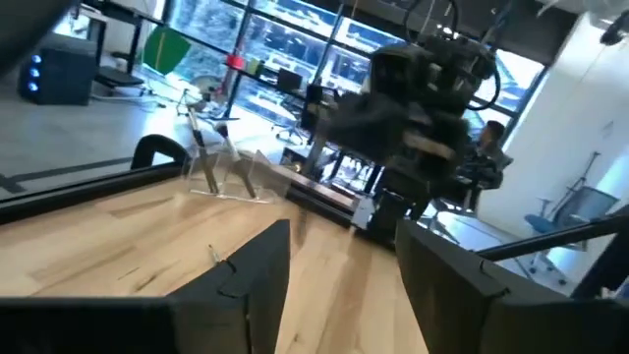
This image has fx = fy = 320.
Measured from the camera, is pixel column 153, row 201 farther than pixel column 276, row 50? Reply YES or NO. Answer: NO
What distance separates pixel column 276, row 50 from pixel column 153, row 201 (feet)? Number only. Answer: 13.7
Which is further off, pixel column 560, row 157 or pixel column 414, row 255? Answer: pixel column 560, row 157
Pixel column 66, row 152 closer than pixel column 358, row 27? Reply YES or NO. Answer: YES
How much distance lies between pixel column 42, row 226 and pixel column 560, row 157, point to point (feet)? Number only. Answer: 14.7
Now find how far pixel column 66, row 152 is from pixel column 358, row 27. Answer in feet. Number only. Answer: 11.0
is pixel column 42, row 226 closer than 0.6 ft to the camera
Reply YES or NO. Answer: NO
